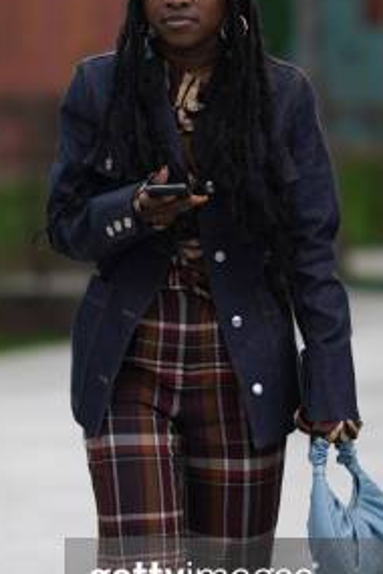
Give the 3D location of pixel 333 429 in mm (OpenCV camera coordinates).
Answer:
(255, 256, 6693)

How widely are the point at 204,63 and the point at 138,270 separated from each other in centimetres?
40

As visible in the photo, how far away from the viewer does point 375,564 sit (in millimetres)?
6721

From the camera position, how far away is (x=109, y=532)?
670 centimetres

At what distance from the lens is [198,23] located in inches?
260

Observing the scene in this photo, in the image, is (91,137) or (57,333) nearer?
(91,137)

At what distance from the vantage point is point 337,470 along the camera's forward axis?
50.3 ft

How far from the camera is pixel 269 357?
6.70 m

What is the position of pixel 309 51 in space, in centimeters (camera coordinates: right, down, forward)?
(120, -239, 3798)

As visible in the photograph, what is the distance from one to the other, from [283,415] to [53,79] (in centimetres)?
4777

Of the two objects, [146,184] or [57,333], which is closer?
[146,184]

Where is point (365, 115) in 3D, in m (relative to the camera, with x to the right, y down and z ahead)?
(2.25, -2.21, 48.35)

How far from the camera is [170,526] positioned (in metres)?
6.69

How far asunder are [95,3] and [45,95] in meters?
23.8

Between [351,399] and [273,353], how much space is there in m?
0.16

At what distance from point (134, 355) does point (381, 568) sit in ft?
1.95

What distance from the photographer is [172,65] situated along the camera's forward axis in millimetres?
6805

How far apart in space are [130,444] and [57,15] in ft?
154

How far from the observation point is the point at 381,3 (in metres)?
64.1

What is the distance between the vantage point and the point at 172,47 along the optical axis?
22.0 feet

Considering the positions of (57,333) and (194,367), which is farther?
(57,333)
